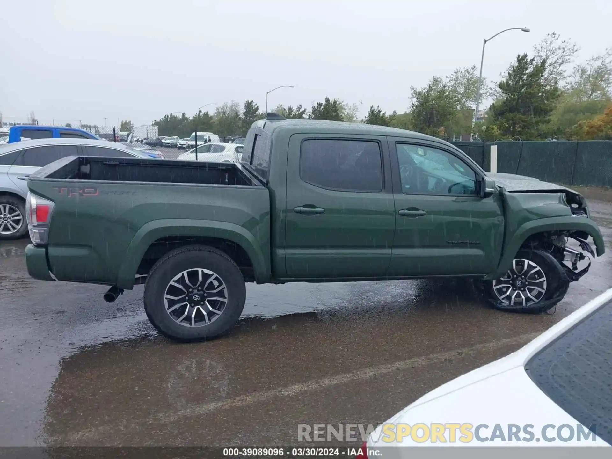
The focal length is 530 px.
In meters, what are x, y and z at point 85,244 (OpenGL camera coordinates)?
(-1.83, -0.13, -4.35)

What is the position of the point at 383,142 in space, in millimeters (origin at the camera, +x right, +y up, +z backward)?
(747, 839, -5074)

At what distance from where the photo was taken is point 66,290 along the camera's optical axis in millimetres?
6152

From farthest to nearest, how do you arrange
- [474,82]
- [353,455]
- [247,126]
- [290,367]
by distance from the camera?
[474,82] > [247,126] > [290,367] > [353,455]

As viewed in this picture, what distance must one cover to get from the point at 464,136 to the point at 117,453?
31.9m

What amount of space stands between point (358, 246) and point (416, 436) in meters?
3.26

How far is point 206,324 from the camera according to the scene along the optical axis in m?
4.70

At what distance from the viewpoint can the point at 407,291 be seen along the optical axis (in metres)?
6.43

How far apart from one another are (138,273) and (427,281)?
382cm

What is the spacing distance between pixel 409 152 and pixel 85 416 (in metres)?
3.60

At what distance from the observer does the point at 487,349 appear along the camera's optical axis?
4.70 m

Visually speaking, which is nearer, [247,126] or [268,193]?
[268,193]

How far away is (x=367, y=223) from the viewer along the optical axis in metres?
4.92

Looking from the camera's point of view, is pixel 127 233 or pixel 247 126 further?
pixel 247 126

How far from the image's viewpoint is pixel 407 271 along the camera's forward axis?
5.14 metres

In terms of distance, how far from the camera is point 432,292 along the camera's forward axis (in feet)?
21.0

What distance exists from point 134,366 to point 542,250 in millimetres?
4264

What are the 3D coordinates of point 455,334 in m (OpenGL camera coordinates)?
(1.43, -1.01, -5.05)

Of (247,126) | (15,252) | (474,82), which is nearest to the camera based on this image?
(15,252)

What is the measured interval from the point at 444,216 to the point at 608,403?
11.3ft

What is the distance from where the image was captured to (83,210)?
4293mm

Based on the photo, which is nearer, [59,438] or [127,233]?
[59,438]

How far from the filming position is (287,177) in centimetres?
477
